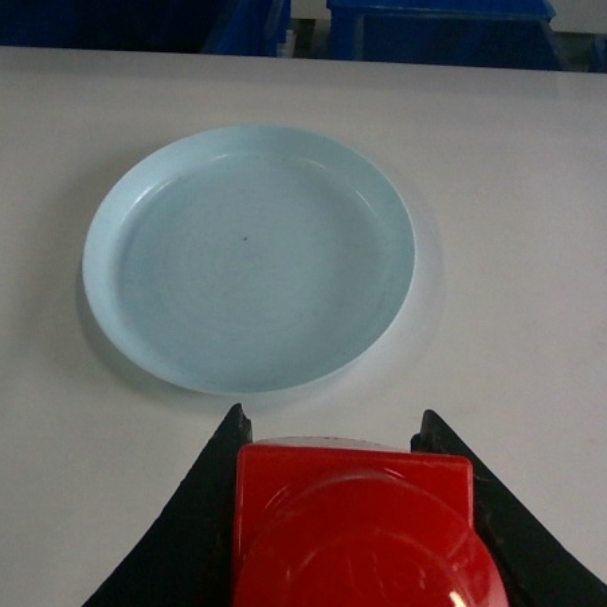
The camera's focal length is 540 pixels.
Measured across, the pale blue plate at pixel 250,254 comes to 182 millimetres.
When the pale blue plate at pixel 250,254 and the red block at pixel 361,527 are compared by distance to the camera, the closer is the red block.
